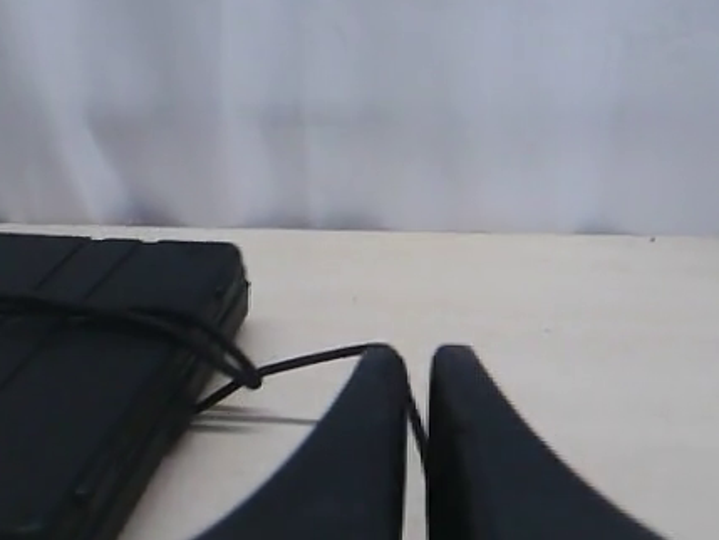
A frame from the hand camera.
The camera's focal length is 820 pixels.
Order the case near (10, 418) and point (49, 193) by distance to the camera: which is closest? The case near (10, 418).
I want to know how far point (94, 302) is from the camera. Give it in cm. Roughly 51.4 centimeters.
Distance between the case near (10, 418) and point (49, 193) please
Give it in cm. Roughly 40.8 centimeters.
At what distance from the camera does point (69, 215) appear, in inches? Roughly 31.4 inches.
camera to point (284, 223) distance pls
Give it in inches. Roughly 30.8 inches.
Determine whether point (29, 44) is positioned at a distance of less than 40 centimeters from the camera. No.
